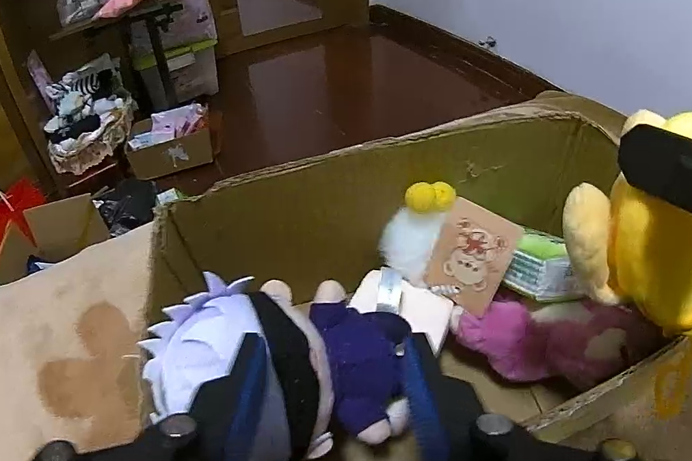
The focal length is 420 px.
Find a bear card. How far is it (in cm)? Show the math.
Location: (472, 254)
Edge pixels: (436, 240), (505, 274)
Span in pixels = sqrt((505 - 436)^2 + (274 - 240)^2) = 77 px
Physical span ≈ 4.0 cm
Depth = focal length * physical span / span in pixels = 420 * 4.0 / 77 = 21.8 cm
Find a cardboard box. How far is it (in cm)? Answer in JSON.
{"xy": [153, 161], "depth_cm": 105.2}
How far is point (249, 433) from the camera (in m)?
0.088
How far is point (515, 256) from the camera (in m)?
0.205
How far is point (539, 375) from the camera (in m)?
0.193
